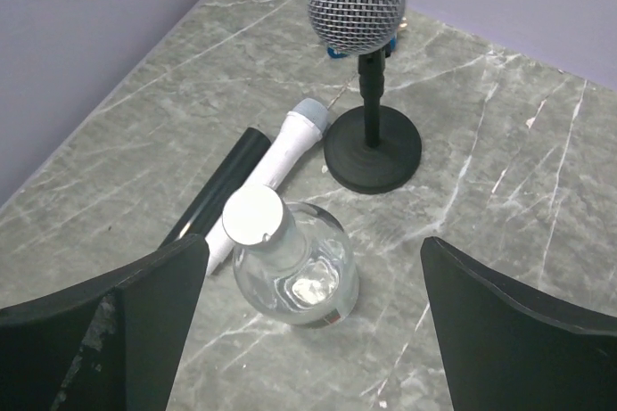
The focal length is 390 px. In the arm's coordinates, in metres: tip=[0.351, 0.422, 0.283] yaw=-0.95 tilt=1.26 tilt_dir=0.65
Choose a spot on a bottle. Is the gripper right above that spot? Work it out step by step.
Bottle: pixel (296, 276)
Going straight down, the gripper lands at: (340, 296)
Offset right in the image ~ -0.027 m
Offset up in the image ~ 0.009 m
Image right, in the arm's axes = (cos(yaw), sin(yaw)) = (cos(-0.95), sin(-0.95)) = (0.582, -0.813)
Image up, in the arm's axes = (-sin(yaw), cos(yaw)) = (0.813, 0.582)
Move = offset right * image right + offset up * image up = -0.027 * (0.582, -0.813) + 0.009 * (0.813, 0.582) = (-0.008, 0.027) m
Target = tip + move = (0.351, 0.422) + (-0.008, 0.027) = (0.343, 0.449) m
Distance to move = sqrt((-0.008)**2 + 0.027**2) = 0.028 m
Lined up (within 0.02 m)? 0.028 >= 0.02, so no
